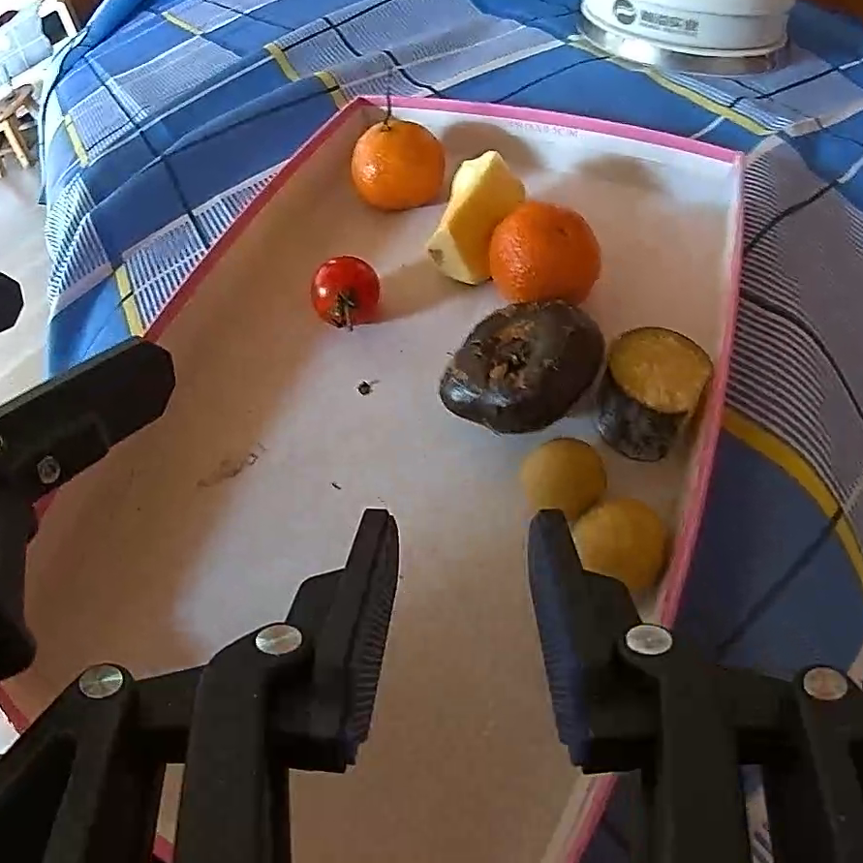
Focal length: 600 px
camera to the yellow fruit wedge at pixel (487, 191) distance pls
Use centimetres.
20.9 centimetres
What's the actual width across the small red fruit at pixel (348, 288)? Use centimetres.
2.5 centimetres
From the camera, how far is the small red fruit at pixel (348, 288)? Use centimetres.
20.6 centimetres
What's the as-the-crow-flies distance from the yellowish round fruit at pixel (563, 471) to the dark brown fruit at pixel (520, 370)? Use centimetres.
3.1 centimetres
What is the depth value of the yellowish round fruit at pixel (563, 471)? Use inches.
6.2 inches
